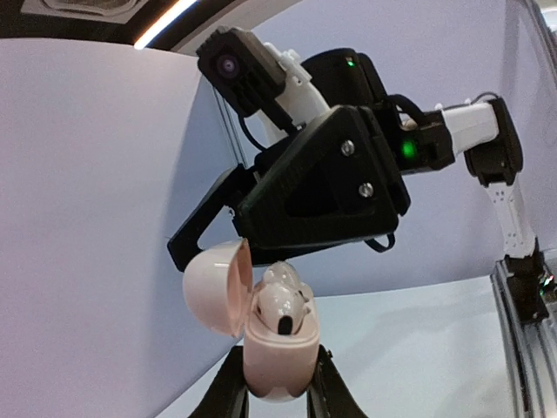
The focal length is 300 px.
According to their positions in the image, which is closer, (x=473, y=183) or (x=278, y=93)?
(x=278, y=93)

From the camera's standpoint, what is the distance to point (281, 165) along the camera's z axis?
0.114 m

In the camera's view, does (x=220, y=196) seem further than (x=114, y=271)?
No

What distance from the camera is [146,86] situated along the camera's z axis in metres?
0.750

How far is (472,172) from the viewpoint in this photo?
1.372 feet

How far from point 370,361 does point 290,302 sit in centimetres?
60.5

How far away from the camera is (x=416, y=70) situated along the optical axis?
0.684 metres

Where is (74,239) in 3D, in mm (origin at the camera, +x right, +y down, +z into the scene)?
(-419, 73, 517)

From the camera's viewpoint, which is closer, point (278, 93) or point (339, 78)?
point (278, 93)

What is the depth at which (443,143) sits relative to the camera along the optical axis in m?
0.238

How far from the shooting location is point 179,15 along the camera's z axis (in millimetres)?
2018

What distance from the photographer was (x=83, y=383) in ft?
1.444

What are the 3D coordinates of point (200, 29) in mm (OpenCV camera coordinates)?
(-739, -1721, 2503)

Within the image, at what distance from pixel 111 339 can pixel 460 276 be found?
0.942 metres

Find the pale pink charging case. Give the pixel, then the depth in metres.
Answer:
[278,349], 0.066 metres

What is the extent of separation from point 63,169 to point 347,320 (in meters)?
0.792

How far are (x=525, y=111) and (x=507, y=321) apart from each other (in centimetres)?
52.8

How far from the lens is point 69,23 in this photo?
1.633 metres
